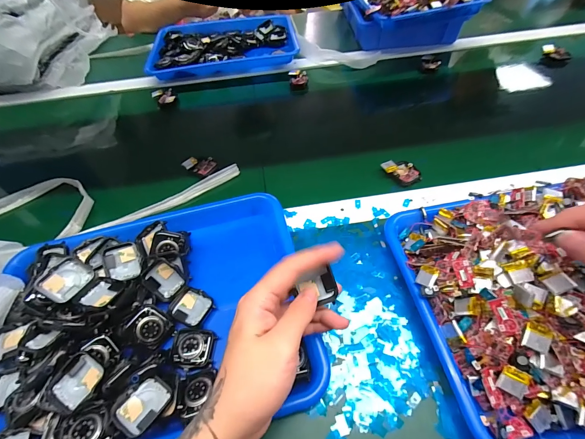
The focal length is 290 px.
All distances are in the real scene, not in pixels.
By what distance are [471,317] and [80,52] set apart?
941 millimetres

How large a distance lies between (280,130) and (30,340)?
0.991 meters

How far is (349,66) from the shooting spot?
0.644 metres

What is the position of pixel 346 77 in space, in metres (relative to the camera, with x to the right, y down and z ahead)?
(0.127, -0.330, 0.672)

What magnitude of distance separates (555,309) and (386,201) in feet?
0.696

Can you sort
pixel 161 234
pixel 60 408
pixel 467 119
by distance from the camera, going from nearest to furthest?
pixel 60 408, pixel 161 234, pixel 467 119

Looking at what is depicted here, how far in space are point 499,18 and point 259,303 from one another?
0.921 m

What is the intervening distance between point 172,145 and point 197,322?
7.443 ft

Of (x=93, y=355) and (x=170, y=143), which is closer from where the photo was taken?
(x=93, y=355)

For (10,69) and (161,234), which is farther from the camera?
(10,69)

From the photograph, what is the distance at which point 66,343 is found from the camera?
0.278 m

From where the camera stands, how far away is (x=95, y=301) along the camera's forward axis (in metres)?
0.302

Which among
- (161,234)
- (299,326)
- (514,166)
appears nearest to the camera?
(299,326)

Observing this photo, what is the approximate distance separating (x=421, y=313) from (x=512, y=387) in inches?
3.41

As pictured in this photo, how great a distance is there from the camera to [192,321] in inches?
12.39

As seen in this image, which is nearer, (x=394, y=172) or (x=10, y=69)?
(x=394, y=172)

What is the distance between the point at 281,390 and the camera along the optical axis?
0.190 metres

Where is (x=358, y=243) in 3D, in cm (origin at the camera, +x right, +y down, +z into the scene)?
(8.5, 3.0, 37.2)

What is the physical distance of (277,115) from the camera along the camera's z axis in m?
1.114

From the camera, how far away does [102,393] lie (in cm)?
25.5

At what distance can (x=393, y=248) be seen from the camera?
0.338 metres

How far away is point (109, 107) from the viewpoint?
0.814m

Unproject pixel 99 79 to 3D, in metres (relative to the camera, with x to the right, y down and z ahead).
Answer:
(-0.441, -0.320, 0.672)
